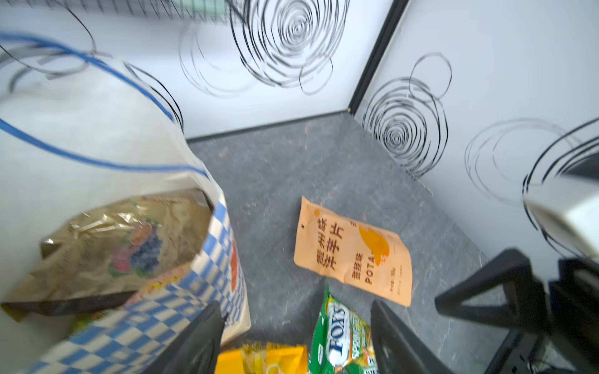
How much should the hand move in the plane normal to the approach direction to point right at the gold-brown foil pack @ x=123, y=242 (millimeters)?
253 millimeters to the left and 115 millimeters down.
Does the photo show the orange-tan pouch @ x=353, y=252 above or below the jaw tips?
Above.
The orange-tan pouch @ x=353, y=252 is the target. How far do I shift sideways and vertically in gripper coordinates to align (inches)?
4.7 inches to the right and 8.4 inches down.
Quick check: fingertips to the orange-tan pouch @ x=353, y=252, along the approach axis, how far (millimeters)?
267 millimeters.
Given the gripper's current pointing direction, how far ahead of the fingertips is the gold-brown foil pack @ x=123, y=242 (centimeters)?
18.4 centimeters.
